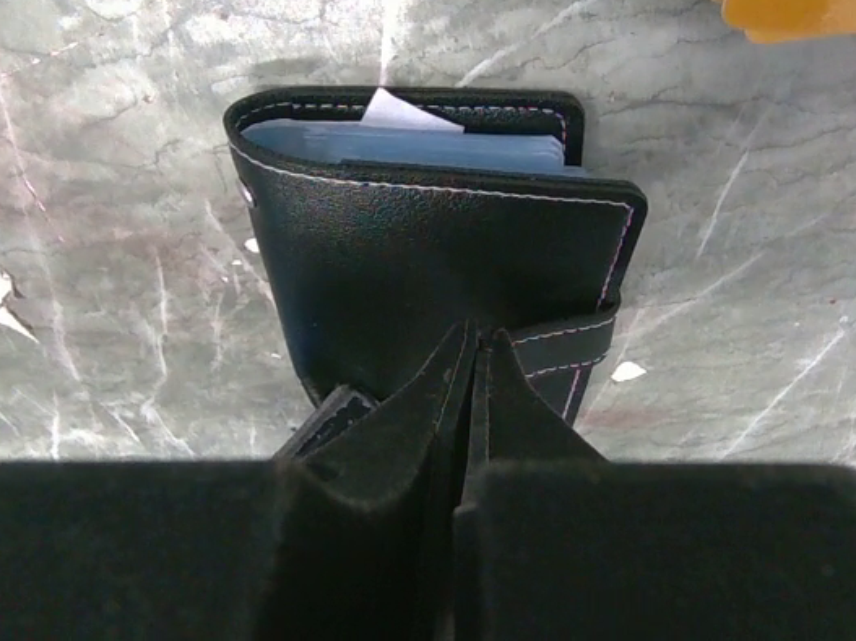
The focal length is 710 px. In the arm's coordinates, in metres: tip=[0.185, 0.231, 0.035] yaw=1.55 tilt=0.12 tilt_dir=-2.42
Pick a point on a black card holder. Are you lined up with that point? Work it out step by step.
Black card holder: at (408, 250)
Where the gripper would land: (482, 301)
Gap right in the image ≈ -0.015 m
Gap up in the image ≈ 0.015 m
Image right, in the arm's axes = (cos(yaw), sin(yaw)) = (cos(1.55), sin(1.55)) = (0.021, 1.000)
Image up, in the arm's axes = (-sin(yaw), cos(yaw)) = (-1.000, 0.021)
Move = gap right × image right + gap up × image up = -0.015 × (0.021, 1.000) + 0.015 × (-1.000, 0.021) = (-0.015, -0.015) m
New position = tip + move = (0.185, 0.231) + (-0.015, -0.015) = (0.170, 0.216) m
Length of the move = √((-0.015)² + (-0.015)²) = 0.021 m
Lined up (within 0.02 m)? 0.021 ≥ 0.02, so no
